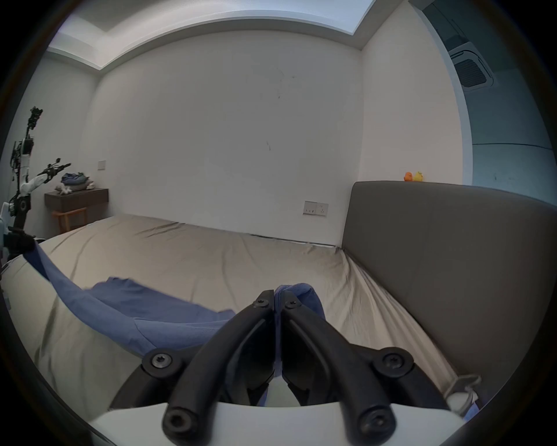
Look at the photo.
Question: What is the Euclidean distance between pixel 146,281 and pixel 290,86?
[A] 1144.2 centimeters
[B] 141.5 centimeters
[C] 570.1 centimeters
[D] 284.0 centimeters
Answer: [B]

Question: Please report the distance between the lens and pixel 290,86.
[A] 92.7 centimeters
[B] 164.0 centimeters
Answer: [A]

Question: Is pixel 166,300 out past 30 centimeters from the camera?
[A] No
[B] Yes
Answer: [B]

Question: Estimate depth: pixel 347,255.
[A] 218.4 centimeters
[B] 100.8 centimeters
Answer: [B]

